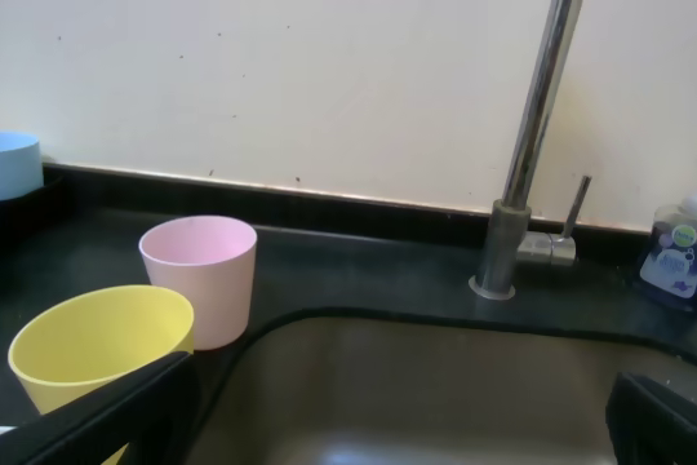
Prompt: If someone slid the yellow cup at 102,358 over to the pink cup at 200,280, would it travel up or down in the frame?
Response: up

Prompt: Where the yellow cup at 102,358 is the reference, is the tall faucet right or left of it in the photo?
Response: right

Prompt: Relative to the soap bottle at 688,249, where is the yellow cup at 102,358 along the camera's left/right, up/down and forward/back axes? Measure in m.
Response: 0.433 m left / 0.056 m down / 0.152 m back

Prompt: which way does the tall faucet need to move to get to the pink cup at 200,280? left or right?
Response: left

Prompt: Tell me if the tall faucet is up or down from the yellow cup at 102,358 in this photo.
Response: up

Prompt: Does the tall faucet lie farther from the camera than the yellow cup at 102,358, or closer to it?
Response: farther

